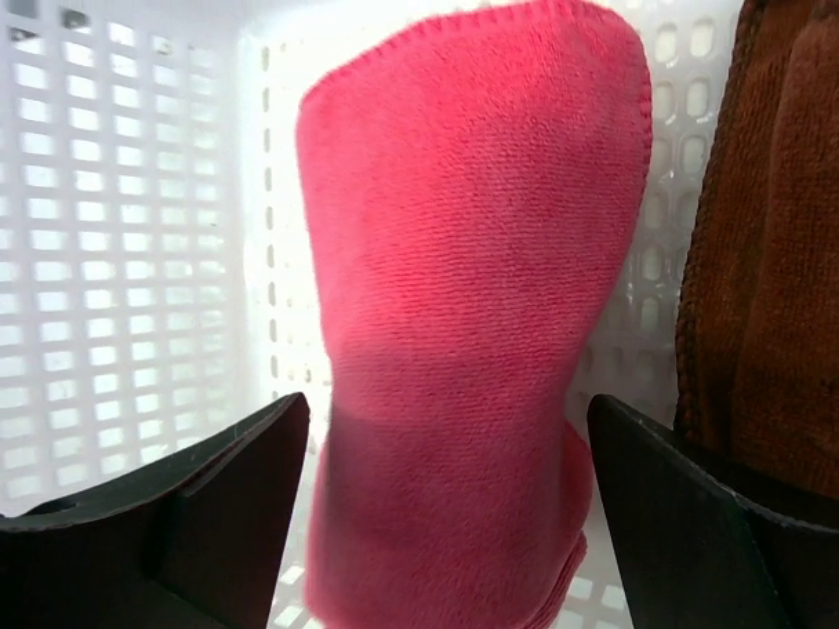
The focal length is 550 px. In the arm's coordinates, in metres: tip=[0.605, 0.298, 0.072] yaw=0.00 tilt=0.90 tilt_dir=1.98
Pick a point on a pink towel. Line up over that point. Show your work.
Pink towel: at (474, 155)
Going straight down, the gripper lands at: (447, 404)
Gap right in the image ≈ 0.020 m
Gap up in the image ≈ 0.059 m
Image right, in the arm's axes = (cos(yaw), sin(yaw)) = (cos(0.00), sin(0.00)) = (1.000, 0.000)
Image up, in the arm's axes = (-sin(yaw), cos(yaw)) = (0.000, 1.000)
Move = gap right × image right + gap up × image up = 0.020 × (1.000, 0.000) + 0.059 × (0.000, 1.000) = (0.020, 0.059) m
Target = tip + move = (0.605, 0.298) + (0.020, 0.059) = (0.625, 0.357) m
Distance to move = √(0.020² + 0.059²) = 0.062 m
Already lined up (within 0.02 m)? 0.062 ≥ 0.02, so no
